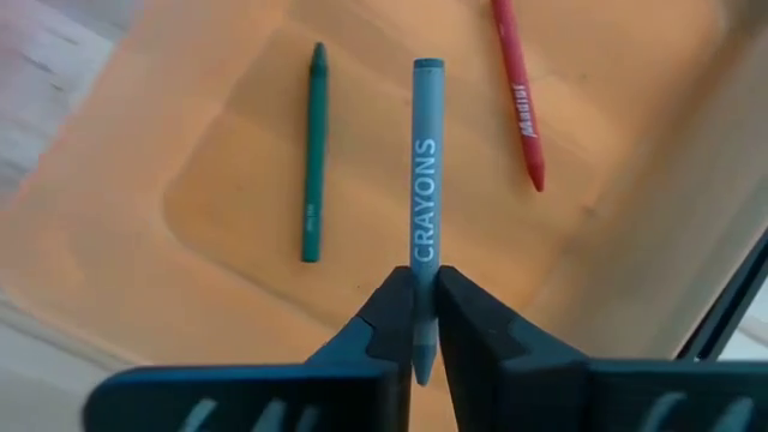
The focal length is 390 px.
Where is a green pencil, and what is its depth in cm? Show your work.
Location: (318, 70)
Edges: (311, 262), (320, 44)
Apparent span = sqrt((320 - 311)**2 + (262 - 44)**2) = 218 px
Physical span ~ 9.0 cm
Depth = focal length * physical span / apparent span = 390 * 9.0 / 218 = 16.1 cm
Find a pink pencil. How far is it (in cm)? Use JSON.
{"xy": [521, 73], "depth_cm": 17.1}
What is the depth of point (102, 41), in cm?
14.5
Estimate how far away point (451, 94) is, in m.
0.17
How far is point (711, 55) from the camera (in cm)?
18.9
